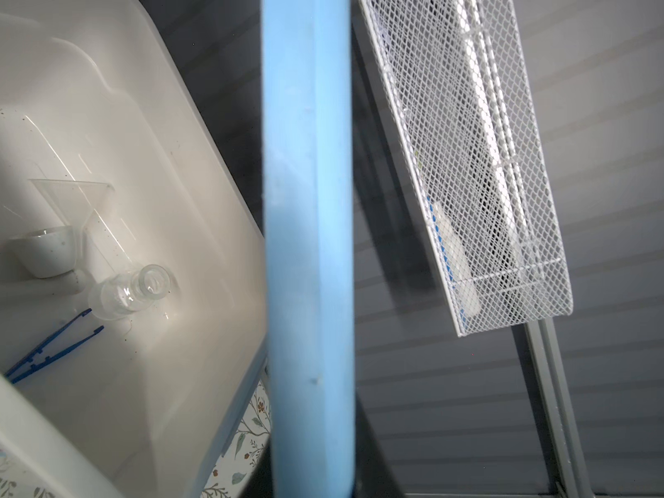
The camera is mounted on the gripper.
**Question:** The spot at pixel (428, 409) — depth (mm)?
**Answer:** ~492 millimeters

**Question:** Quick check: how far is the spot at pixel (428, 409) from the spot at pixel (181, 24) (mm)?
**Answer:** ~706 millimeters

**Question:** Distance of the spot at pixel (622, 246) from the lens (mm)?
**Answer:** ~355 millimeters

